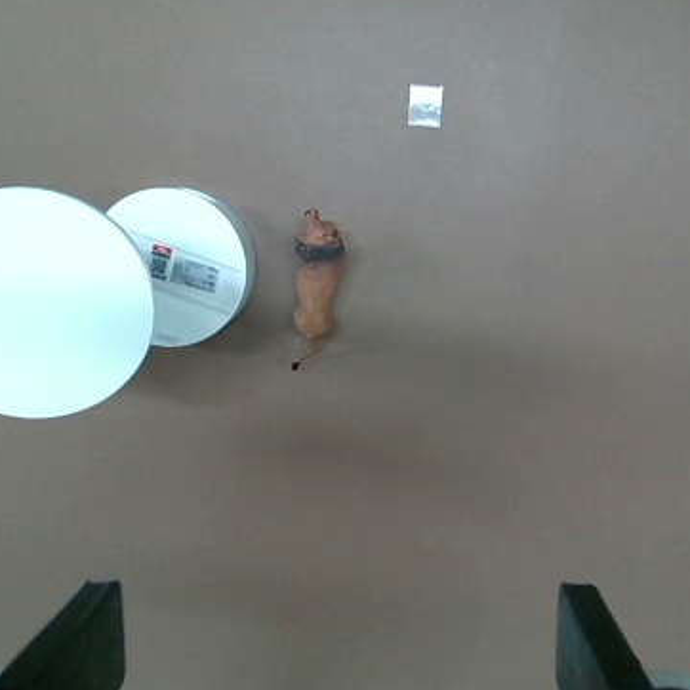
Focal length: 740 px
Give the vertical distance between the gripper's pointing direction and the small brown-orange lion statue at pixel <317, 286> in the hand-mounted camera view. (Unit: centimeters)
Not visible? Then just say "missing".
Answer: Go 5.4 cm up.
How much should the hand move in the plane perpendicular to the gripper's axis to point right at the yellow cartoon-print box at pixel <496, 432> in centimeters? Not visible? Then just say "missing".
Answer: missing
